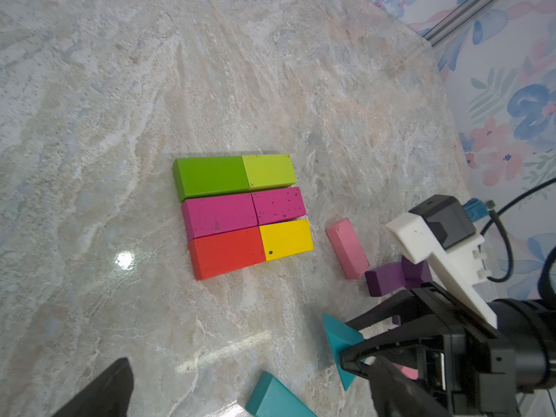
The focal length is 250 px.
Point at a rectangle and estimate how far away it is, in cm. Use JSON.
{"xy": [227, 252], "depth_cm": 19.7}
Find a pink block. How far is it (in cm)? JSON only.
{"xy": [340, 232], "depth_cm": 27.5}
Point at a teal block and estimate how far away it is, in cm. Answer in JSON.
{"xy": [274, 404], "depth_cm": 19.1}
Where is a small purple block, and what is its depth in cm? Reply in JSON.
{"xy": [385, 278], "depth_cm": 29.9}
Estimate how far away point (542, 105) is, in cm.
50.9
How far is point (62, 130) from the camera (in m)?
0.169
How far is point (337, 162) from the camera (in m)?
0.322
